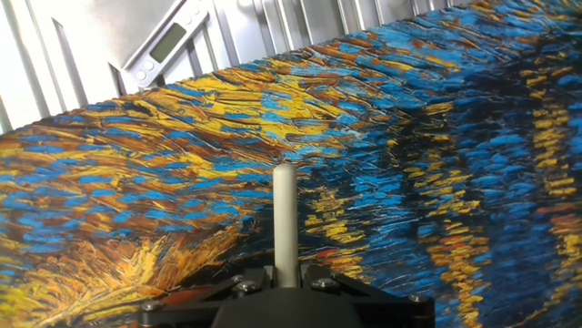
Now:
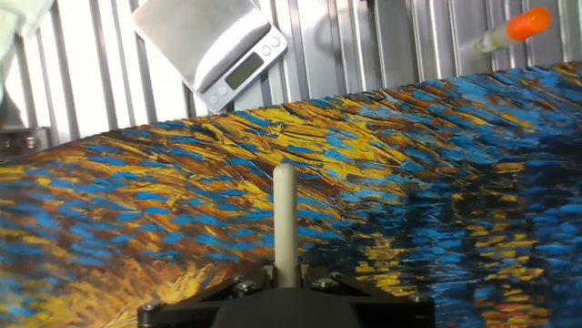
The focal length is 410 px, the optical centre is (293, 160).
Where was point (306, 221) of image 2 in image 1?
[253, 184]
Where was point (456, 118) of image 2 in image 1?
[383, 67]
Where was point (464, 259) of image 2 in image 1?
[404, 200]
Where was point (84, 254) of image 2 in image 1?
[36, 243]
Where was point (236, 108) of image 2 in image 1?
[167, 82]
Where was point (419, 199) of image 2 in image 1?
[357, 149]
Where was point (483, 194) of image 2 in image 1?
[416, 137]
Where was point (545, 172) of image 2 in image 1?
[472, 109]
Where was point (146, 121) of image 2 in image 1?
[77, 105]
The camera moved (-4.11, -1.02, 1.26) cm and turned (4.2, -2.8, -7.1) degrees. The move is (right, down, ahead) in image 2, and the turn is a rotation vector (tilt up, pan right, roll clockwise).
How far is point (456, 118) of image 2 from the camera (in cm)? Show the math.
In image 1: (383, 67)
Lens distortion: small
Without the rotation = (383, 67) rotated by (-4.2, 2.8, 7.1) degrees = (412, 110)
Shift in x = 412 − 456 = -44 px
Pixels from centre = 412 − 293 = 119 px
Depth = (focal length × move right − pixels from centre × move ahead) ÷ shift = (410 × (-4.11) − 119 × 1.26) ÷ (-44) = (-1685.1 − 149.94) ÷ (-44) = -1835.04 ÷ (-44) = 41.7 cm
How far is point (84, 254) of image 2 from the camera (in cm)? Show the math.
In image 1: (36, 243)
Lens distortion: small
Without the rotation = (36, 243) rotated by (-4.2, 2.8, 7.1) degrees = (50, 241)
Shift in x = 50 − 84 = -34 px
Pixels from centre = 50 − 293 = -243 px
Depth = (focal length × move right − pixels from centre × move ahead) ÷ shift = (410 × (-4.11) − (-243) × 1.26) ÷ (-34) = (-1685.1 − (-306.18)) ÷ (-34) = -1378.92 ÷ (-34) = 40.6 cm
